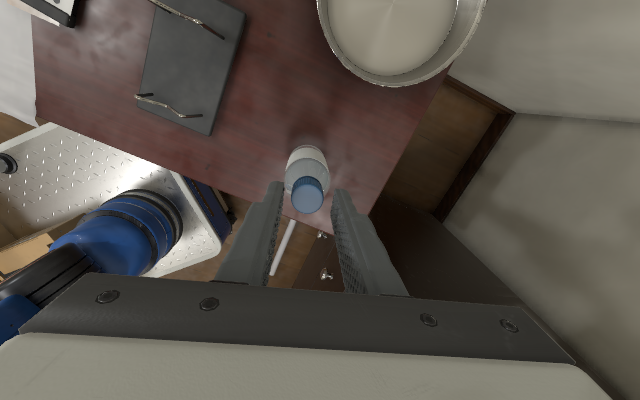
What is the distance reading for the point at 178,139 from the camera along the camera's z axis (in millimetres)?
305

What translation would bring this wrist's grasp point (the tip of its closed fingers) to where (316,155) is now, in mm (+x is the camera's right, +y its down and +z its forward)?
(6, -44, 55)

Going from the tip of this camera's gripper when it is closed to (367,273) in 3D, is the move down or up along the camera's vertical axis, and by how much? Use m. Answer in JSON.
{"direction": "down", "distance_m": 0.030}

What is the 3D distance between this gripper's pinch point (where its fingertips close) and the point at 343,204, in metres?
0.041

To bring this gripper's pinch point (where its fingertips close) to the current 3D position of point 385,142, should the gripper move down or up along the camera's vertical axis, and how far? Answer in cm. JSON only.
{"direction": "up", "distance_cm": 6.8}

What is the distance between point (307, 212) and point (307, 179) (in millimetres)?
27

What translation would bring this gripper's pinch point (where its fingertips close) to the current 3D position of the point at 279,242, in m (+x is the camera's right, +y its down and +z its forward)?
(-0.170, 0.189, 0.972)

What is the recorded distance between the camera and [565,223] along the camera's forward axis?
66.2 centimetres

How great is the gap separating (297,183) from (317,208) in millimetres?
25

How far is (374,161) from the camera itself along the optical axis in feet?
1.067

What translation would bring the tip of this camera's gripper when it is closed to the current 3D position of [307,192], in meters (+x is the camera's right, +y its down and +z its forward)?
(0.000, -0.005, -0.002)

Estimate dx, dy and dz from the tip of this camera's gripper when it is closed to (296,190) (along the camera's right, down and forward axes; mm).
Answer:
(-9, -7, -3)

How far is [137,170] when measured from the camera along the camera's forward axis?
765 millimetres

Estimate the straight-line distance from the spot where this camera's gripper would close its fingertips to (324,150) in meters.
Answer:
0.125

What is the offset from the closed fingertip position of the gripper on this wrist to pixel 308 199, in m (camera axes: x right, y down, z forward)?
(0.000, 0.000, 0.000)

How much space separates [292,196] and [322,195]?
0.023 m

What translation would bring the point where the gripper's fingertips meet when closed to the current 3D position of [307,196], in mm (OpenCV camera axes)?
(0, -2, -1)

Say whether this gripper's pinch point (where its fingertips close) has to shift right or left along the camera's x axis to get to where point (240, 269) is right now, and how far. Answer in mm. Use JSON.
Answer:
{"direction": "left", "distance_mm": 20}

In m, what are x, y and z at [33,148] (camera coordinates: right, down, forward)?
(-0.784, -0.141, 0.729)

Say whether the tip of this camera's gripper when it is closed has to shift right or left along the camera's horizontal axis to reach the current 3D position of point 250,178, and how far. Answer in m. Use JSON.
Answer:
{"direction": "left", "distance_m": 0.076}
